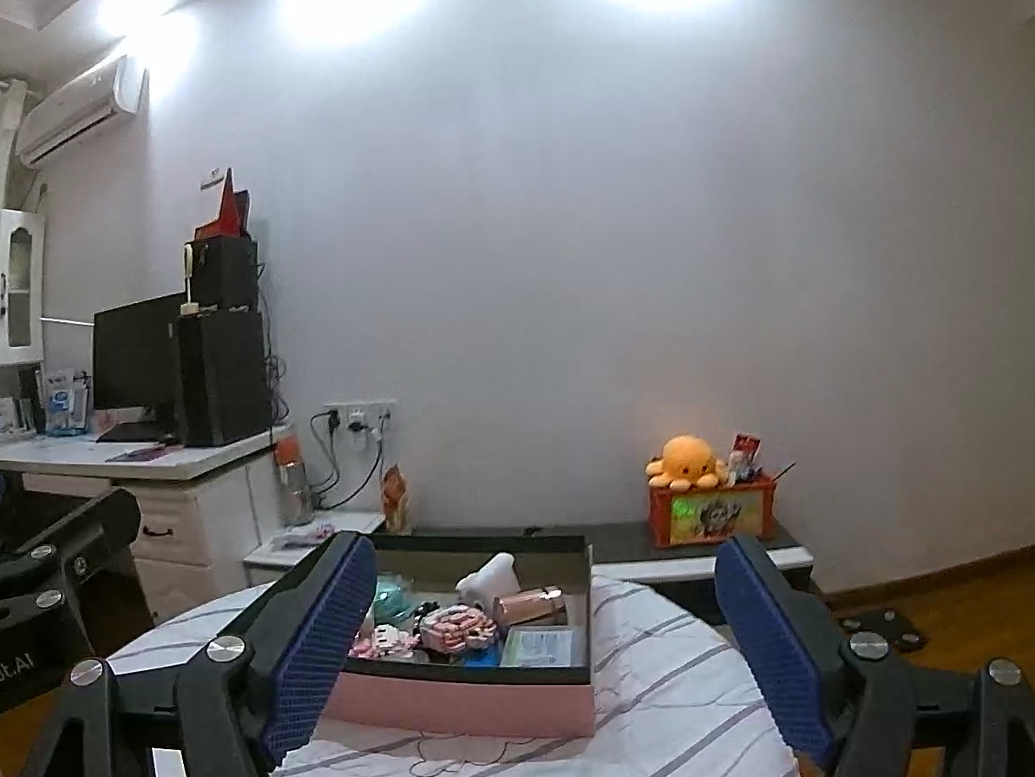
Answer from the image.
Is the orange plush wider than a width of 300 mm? Nope
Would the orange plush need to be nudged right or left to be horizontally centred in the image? Left
